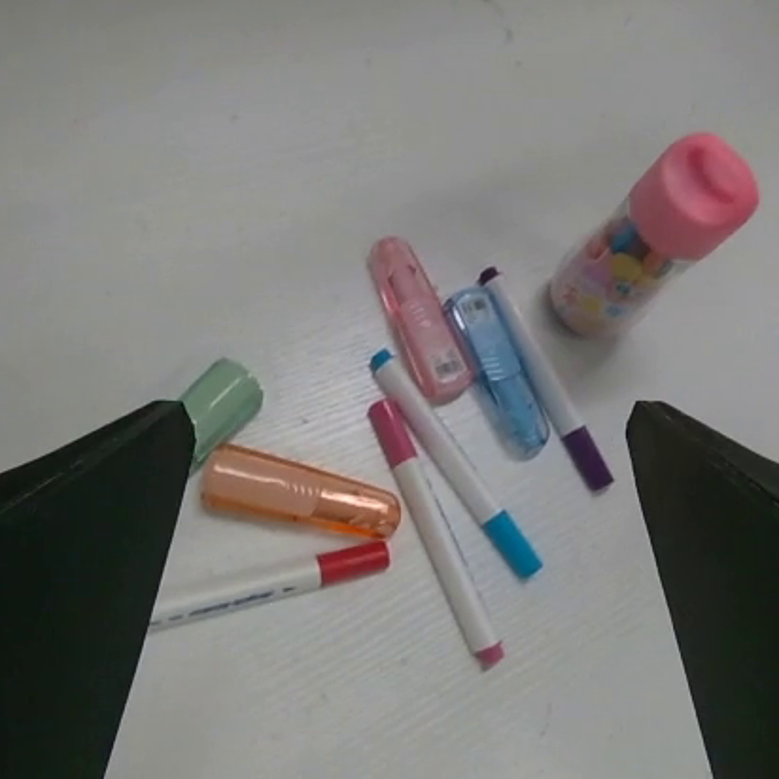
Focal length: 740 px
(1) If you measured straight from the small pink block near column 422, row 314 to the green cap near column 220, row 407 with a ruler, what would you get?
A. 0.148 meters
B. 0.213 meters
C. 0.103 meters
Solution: C
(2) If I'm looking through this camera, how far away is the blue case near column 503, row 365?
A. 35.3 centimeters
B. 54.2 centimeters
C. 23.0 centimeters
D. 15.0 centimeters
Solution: A
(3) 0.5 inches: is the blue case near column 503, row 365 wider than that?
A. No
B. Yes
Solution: B
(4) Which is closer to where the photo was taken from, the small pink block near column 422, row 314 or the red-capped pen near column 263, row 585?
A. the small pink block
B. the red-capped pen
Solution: B
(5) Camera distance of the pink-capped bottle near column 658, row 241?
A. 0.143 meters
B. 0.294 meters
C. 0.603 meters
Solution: B
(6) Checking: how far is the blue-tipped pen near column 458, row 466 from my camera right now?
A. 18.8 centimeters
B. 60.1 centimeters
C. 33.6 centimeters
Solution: C
